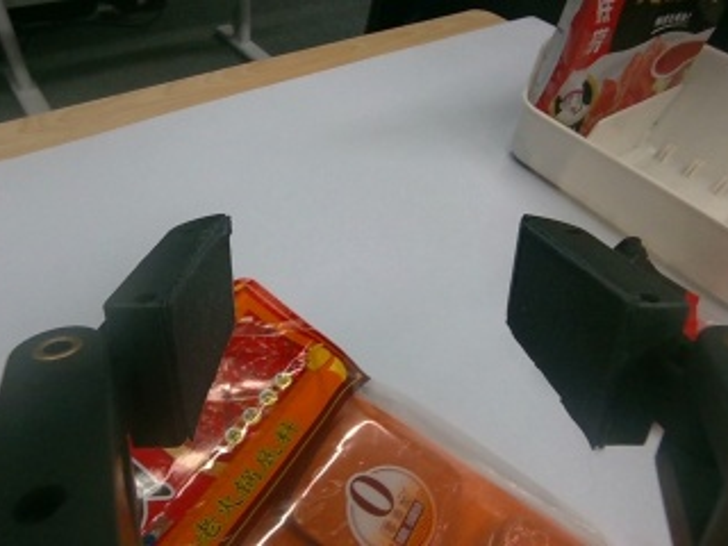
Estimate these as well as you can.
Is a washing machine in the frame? No.
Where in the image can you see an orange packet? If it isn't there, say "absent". (317, 453)
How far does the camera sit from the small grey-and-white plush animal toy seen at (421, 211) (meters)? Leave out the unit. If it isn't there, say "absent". absent
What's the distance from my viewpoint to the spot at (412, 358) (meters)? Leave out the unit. 0.270
